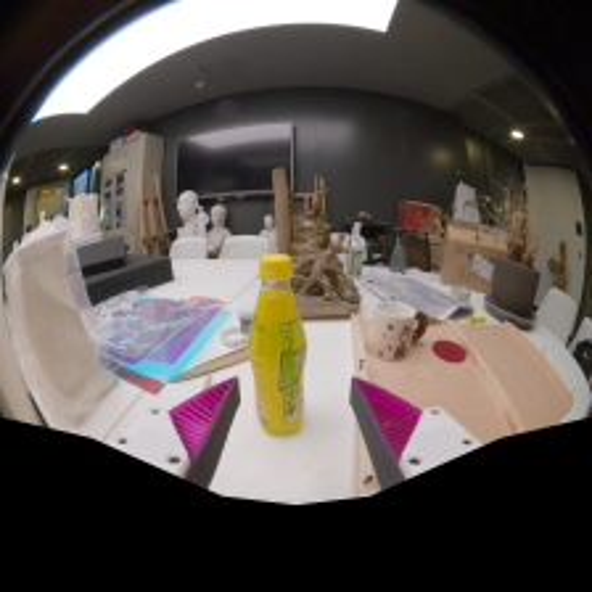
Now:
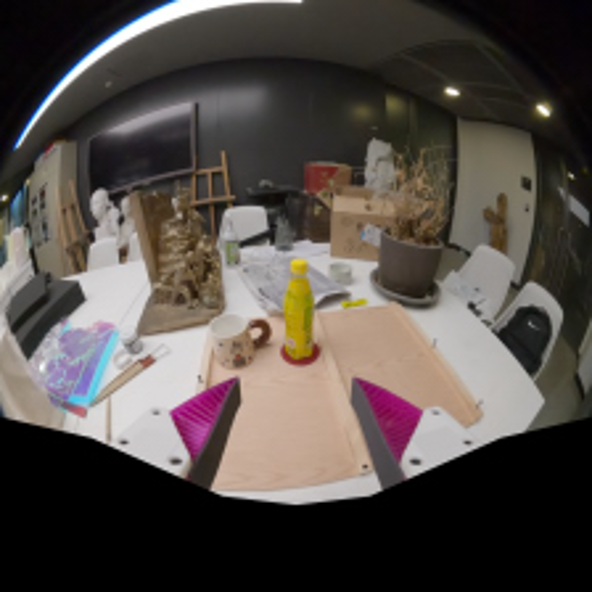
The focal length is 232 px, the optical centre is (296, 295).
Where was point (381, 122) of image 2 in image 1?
[463, 167]
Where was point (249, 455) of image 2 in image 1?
hidden
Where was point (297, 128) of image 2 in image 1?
[391, 165]
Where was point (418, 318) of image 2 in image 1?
[526, 335]
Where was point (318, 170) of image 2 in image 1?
[413, 209]
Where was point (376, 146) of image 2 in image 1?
[463, 190]
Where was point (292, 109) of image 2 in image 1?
[385, 146]
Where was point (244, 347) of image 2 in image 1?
[410, 335]
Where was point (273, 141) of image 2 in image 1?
[369, 175]
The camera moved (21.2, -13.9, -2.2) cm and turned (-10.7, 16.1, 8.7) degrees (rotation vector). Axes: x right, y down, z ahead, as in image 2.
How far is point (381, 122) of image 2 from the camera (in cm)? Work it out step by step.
Match in image 1: (463, 167)
Lens distortion: too large to triangulate
Depth by eye: about 217.3 cm
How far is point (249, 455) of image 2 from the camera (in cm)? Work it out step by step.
Match in image 1: hidden, so can't triangulate
Depth by eye: about 31.4 cm
